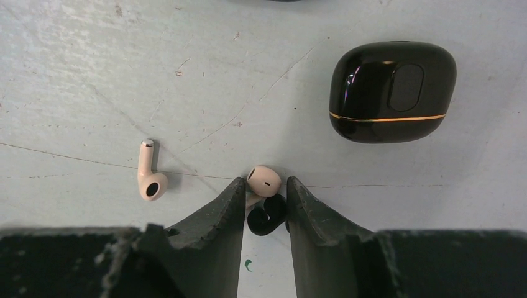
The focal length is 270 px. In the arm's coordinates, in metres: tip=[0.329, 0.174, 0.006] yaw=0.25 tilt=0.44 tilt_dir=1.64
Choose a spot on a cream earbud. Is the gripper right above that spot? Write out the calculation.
Cream earbud: pixel (152, 181)
Going straight down, the gripper lands at: (264, 181)
Error right in the image ≈ -0.056 m
Error up in the image ≈ 0.009 m
Image right, in the arm's axes = (cos(yaw), sin(yaw)) = (cos(0.25), sin(0.25)) = (0.969, 0.247)
Image up, in the arm's axes = (-sin(yaw), cos(yaw)) = (-0.247, 0.969)
Move = error right × image right + error up × image up = -0.056 × (0.969, 0.247) + 0.009 × (-0.247, 0.969) = (-0.056, -0.005) m
Goal = tip + move = (0.329, 0.174) + (-0.056, -0.005) = (0.273, 0.169) m
Distance to move = √((-0.056)² + (-0.005)²) = 0.056 m
Lined up (within 0.02 m)? 0.056 ≥ 0.02, so no
